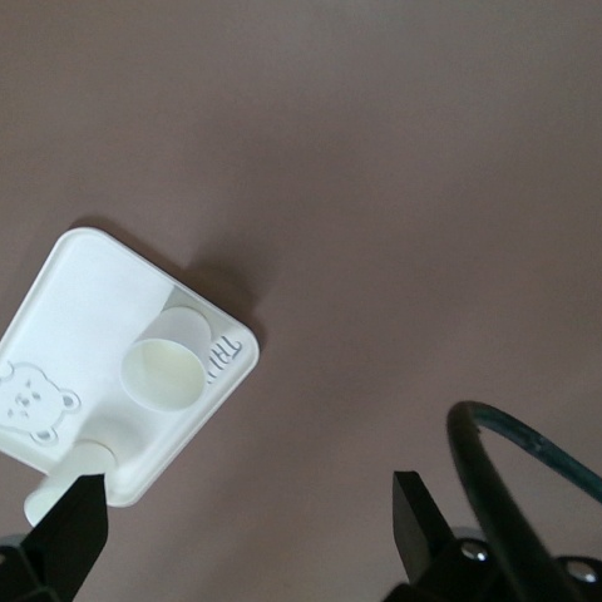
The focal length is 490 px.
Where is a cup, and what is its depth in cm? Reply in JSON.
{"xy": [166, 364], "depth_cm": 42.8}
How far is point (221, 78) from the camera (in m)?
0.38
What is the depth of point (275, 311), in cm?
47.5
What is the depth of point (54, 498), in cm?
48.7
